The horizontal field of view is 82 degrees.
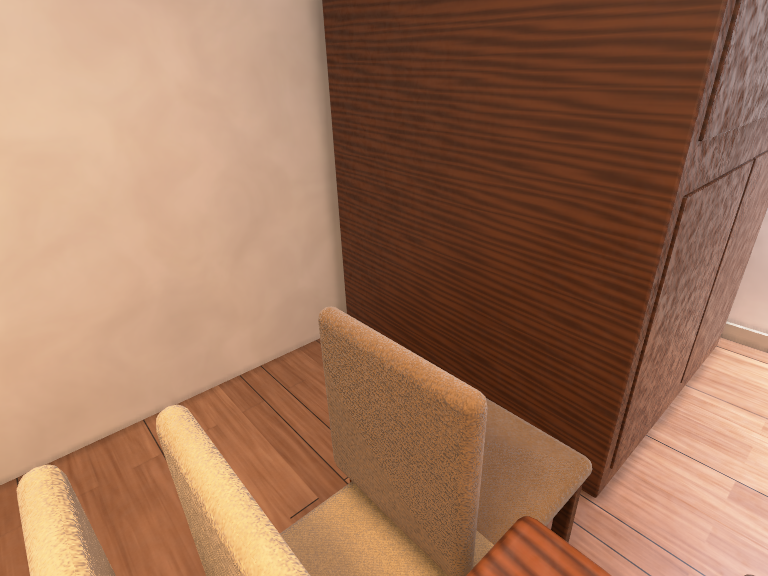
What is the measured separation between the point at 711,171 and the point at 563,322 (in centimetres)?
65.0

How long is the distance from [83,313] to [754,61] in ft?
8.40

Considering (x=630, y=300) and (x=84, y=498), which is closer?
(x=630, y=300)

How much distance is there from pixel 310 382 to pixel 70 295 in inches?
47.12

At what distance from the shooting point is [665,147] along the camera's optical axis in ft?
3.93

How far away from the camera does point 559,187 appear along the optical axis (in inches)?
57.36

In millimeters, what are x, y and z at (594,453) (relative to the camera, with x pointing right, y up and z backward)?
(799, -628, -1689)

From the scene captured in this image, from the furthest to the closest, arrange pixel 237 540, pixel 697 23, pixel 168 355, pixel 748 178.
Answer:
1. pixel 168 355
2. pixel 748 178
3. pixel 697 23
4. pixel 237 540

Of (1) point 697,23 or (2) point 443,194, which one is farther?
(2) point 443,194

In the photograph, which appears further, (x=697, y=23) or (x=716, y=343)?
(x=716, y=343)

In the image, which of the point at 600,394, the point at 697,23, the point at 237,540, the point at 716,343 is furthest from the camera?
the point at 716,343

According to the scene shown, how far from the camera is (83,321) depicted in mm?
1927

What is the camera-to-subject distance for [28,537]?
22.08 inches

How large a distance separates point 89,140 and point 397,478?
1717mm

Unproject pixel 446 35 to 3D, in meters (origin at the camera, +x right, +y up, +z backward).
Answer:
(0.224, 0.904, -1.594)

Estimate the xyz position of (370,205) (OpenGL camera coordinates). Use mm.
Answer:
(-68, 414, -2232)

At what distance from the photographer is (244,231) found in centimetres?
229.4

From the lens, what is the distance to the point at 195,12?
1842 mm

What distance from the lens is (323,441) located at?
207.8 centimetres

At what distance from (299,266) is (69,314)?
1.12 m

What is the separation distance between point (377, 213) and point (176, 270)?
100.4 centimetres

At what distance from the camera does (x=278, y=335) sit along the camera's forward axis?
2.65 m

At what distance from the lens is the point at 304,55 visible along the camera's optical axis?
2.21m
